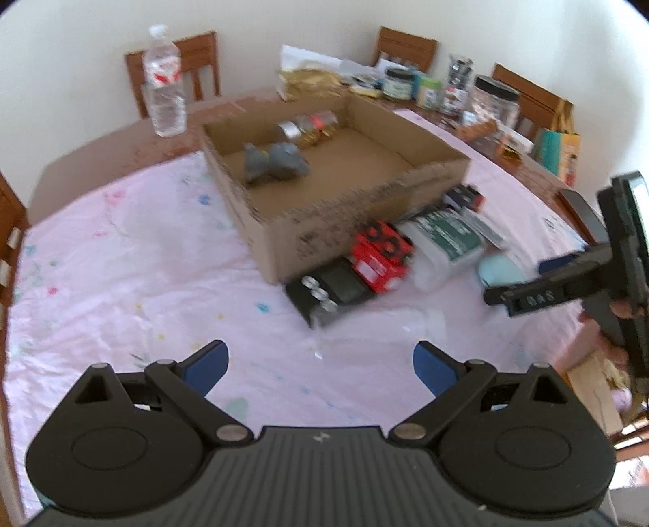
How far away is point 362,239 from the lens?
26.0cm

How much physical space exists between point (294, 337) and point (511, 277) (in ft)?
0.70

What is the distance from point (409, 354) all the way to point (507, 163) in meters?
0.46

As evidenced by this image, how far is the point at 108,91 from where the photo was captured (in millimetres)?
811

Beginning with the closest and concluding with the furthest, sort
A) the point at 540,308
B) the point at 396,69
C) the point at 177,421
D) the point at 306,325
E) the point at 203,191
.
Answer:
the point at 177,421 < the point at 540,308 < the point at 306,325 < the point at 203,191 < the point at 396,69

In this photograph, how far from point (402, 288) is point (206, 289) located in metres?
0.18

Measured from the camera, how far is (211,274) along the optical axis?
26.5 cm

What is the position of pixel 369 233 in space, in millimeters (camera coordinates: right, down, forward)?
(41, -33, 250)

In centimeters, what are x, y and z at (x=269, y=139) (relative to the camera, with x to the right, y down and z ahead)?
(-7.5, -19.6, 40.6)

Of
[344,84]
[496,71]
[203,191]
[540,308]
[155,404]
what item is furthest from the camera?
[496,71]

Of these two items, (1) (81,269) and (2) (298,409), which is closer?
(2) (298,409)

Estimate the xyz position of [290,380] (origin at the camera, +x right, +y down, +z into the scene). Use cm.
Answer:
(-2.3, 7.9, 21.1)

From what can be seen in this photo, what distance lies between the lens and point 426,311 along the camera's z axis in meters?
0.25

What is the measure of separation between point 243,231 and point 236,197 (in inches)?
1.46

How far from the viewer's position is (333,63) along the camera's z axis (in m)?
0.52

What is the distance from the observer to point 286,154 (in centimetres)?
31.0

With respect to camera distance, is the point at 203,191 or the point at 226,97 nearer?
the point at 203,191

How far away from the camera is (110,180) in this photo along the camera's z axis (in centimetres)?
37.6

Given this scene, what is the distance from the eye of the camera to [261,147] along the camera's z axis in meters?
0.40

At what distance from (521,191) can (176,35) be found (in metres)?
1.29

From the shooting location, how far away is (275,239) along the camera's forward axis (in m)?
0.22

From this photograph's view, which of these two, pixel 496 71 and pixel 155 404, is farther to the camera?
pixel 496 71

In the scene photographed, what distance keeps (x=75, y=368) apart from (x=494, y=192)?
1.819ft
